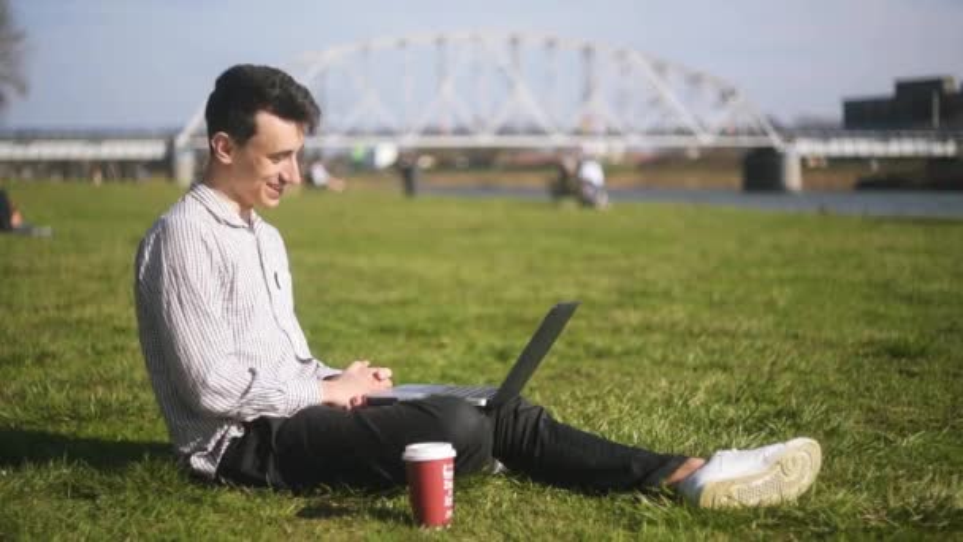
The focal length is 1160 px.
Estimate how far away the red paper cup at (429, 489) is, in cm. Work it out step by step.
Endpoints: (430, 441), (430, 527)
True size ≈ 24.0 cm
Apparent size = 527 − 441 = 86 px
Distance from the camera = focal length × true size ÷ apparent size = 1160 × 24.0 ÷ 86 = 323.7 cm
